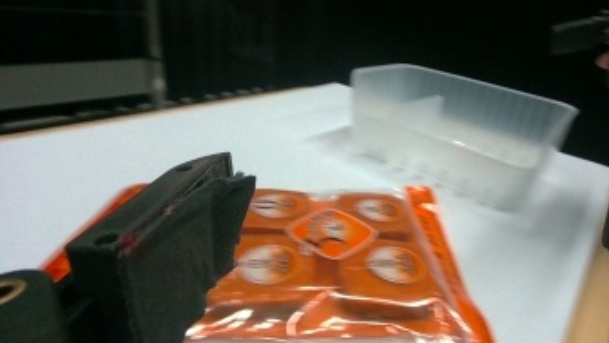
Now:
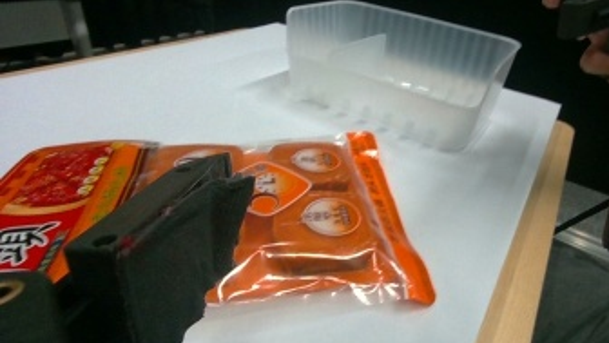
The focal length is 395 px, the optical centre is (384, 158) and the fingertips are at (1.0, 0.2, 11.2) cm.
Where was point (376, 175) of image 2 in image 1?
[435, 228]
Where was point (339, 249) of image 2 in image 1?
[403, 296]
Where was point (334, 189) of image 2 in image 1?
[396, 238]
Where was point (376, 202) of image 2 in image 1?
[436, 254]
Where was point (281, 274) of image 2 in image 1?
[347, 317]
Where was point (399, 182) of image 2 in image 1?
[457, 236]
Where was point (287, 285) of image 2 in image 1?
[353, 328]
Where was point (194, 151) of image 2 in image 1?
[266, 195]
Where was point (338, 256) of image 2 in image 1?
[401, 303]
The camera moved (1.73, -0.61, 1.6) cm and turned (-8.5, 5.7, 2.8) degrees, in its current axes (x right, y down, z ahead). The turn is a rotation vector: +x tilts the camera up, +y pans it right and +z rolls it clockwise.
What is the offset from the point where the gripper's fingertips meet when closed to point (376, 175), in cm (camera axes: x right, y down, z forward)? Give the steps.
In image 1: (435, 228)
Lens distortion: small
Without the rotation = (435, 228) rotated by (8.5, -5.7, -2.8) degrees = (397, 167)
Disparity in x = 397 - 376 = 21 px
Pixels from centre = 397 - 384 = 13 px
Depth = (focal length * move right - pixels from centre * move ahead) / disparity = (395 * 1.73 - 13 * 1.6) / 21 = (683.35 - 20.8) / 21 = 662.55 / 21 = 31.5 cm
Right of the camera = (x - centre x) * depth / focal length = (376 - 384) * 31.5 / 395 = -0.6 cm
Down from the camera = (y - centre y) * depth / focal length = (175 - 158) * 31.5 / 395 = 1.4 cm
Offset = (right, down, depth) - fingertips = (-0.6, 1.4, 31.5) - (1.0, 0.2, 11.2) = (-1.6, 1.2, 20.3) cm
Between the fingers? no
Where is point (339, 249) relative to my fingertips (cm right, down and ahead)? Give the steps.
In image 1: (403, 296)
Lens distortion: small
Without the rotation = (403, 296) rotated by (8.5, -5.7, -2.8) degrees = (369, 233)
Disparity in x = 369 - 339 = 30 px
Pixels from centre = 369 - 384 = -15 px
Depth = (focal length * move right - pixels from centre * move ahead) / disparity = (395 * 1.73 - (-15) * 1.6) / 30 = (683.35 - (-24)) / 30 = 707.35 / 30 = 23.6 cm
Right of the camera = (x - centre x) * depth / focal length = (339 - 384) * 23.6 / 395 = -2.7 cm
Down from the camera = (y - centre y) * depth / focal length = (249 - 158) * 23.6 / 395 = 5.4 cm
Offset = (right, down, depth) - fingertips = (-2.7, 5.4, 23.6) - (1.0, 0.2, 11.2) = (-3.7, 5.2, 12.4) cm
Between the fingers? no
